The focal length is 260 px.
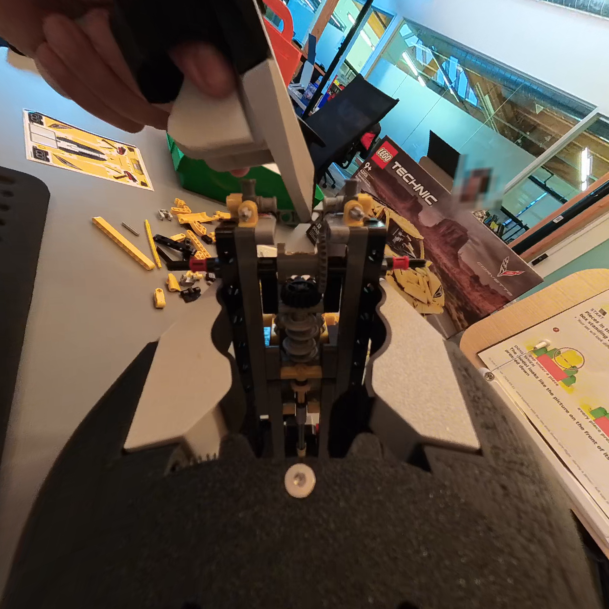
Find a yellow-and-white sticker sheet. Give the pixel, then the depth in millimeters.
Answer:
(85, 151), 365 millimeters

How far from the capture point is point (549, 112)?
3192 millimetres

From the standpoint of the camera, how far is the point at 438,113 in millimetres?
3998

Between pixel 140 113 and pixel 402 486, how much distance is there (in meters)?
0.20

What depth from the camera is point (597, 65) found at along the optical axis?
2.66 metres

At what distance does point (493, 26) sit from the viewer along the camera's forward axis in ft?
11.07

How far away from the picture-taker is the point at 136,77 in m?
0.10

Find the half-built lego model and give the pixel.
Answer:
(299, 296)

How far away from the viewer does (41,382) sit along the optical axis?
18.9cm

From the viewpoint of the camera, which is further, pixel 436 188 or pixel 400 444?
pixel 436 188

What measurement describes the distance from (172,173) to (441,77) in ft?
18.52

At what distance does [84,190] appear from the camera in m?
0.32

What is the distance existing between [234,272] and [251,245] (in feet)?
0.05

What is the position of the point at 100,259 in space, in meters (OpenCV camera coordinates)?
(-0.221, -0.049, 0.277)

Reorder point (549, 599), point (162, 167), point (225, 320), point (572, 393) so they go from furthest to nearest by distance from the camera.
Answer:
1. point (162, 167)
2. point (572, 393)
3. point (225, 320)
4. point (549, 599)

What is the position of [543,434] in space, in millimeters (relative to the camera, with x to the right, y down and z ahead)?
(308, 168, 329)

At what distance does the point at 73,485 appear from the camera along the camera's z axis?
0.172 ft

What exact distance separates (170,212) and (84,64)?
0.29 metres

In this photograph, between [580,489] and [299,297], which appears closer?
[299,297]
